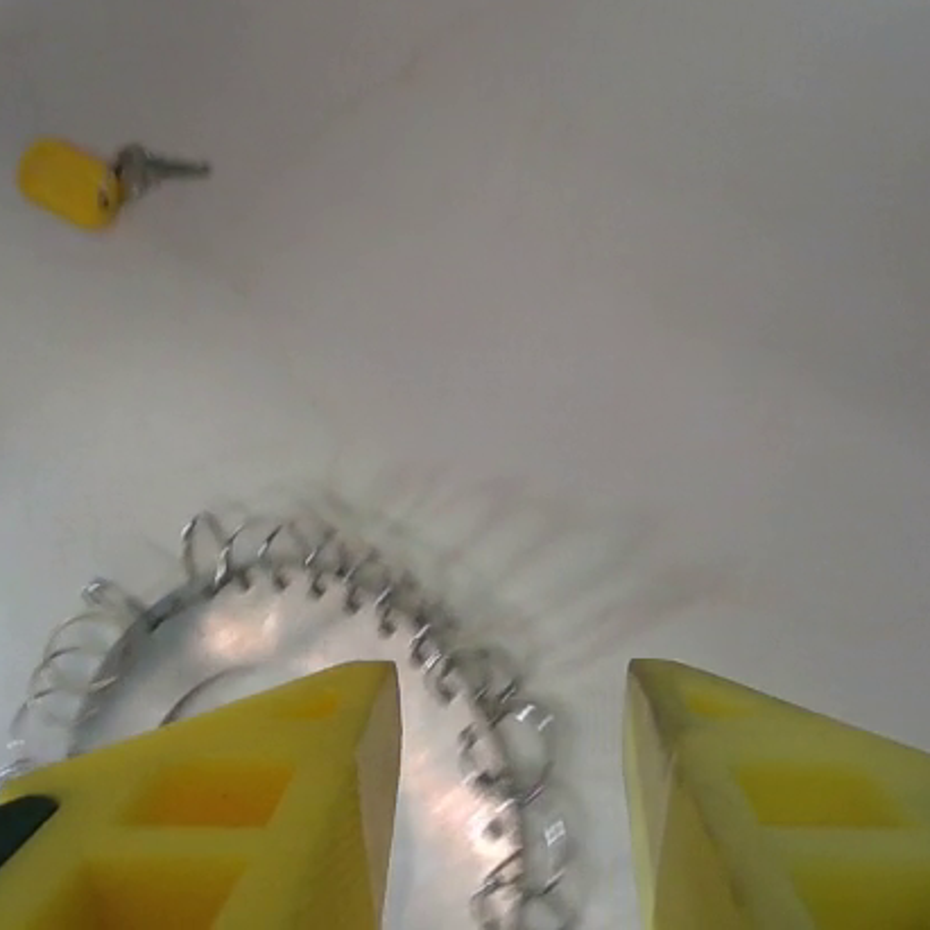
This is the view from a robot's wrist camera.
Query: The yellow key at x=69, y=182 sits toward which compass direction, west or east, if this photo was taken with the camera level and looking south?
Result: east
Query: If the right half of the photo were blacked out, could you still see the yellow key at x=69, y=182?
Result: yes
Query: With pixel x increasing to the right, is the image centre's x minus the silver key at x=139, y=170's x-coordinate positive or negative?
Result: positive
